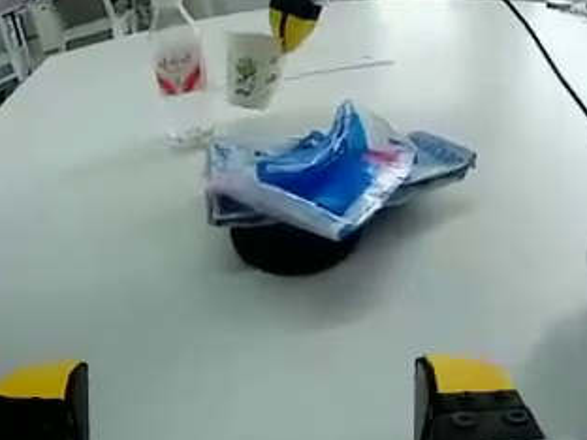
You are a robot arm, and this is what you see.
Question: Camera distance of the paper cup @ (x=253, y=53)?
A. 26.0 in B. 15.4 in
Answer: B. 15.4 in

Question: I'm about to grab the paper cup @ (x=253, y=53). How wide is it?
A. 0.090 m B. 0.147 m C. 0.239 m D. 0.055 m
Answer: D. 0.055 m

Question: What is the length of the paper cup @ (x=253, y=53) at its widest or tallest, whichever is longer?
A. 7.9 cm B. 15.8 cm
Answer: A. 7.9 cm

